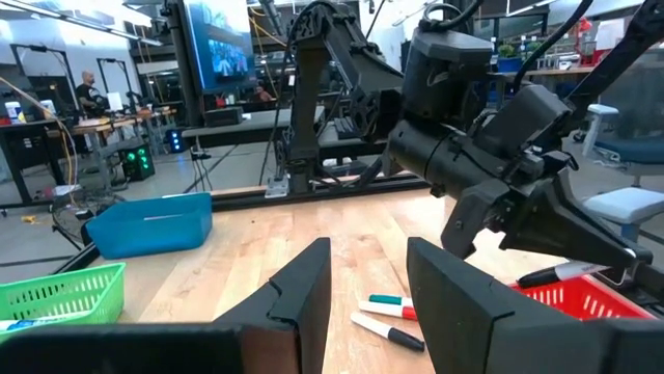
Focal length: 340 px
Question: Estimate the distance between the camera and the red basket at x=586, y=299. Reply in plain English.
Answer: The depth is 0.309 m.

Question: Estimate the distance between the camera and the point at x=375, y=311. Reply in plain English.
Answer: The depth is 0.382 m.

Question: Estimate the distance between the camera and the point at x=217, y=48. Reply in plain English.
Answer: The depth is 1.176 m.

Question: Estimate the distance between the camera and the point at x=640, y=187. Reply in plain English.
Answer: The depth is 2.240 m.

Question: Estimate the distance between the camera and the point at x=464, y=247. Reply in plain English.
Answer: The depth is 0.226 m.

Question: Estimate the distance between the camera and the point at x=358, y=303. Reply in plain English.
Answer: The depth is 0.401 m.

